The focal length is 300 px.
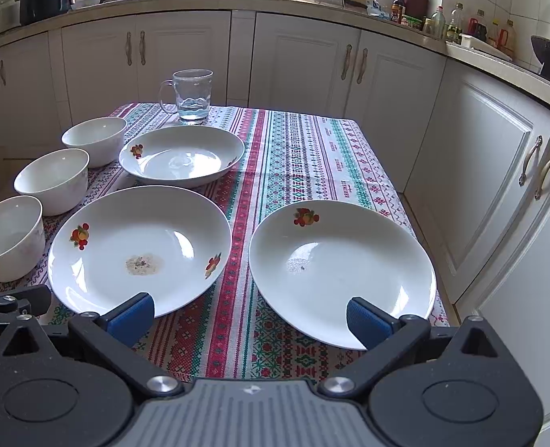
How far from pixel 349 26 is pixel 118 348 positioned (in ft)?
3.795

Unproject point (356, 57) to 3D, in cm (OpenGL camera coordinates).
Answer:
(31.7, 62.0, -97.2)

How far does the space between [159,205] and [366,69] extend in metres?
1.006

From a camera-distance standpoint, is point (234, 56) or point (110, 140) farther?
point (234, 56)

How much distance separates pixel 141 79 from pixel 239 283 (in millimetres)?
1109

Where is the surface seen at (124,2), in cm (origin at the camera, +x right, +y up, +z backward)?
(-53.6, 83.1, -78.1)

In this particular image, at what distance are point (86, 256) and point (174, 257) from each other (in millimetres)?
97

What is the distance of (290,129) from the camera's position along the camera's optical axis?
0.580 metres

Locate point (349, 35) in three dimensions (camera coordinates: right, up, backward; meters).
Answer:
(0.284, 0.683, -0.918)

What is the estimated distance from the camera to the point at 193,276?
26.5cm

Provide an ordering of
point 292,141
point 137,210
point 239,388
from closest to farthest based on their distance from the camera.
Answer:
point 239,388 → point 137,210 → point 292,141

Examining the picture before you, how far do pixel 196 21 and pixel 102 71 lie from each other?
1.490 ft

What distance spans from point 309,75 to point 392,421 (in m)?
1.163

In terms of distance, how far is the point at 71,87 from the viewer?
1009 mm

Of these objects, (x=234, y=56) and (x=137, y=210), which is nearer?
(x=137, y=210)

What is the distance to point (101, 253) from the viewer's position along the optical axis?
27.3 cm

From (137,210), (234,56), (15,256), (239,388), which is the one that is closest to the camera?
(239,388)

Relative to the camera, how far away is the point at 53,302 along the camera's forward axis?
22.0 cm

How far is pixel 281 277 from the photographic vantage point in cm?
27.7

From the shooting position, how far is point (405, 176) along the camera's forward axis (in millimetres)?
1292

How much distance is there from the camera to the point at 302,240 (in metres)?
0.320

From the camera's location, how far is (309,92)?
42.41 inches

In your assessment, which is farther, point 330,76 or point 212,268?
point 330,76
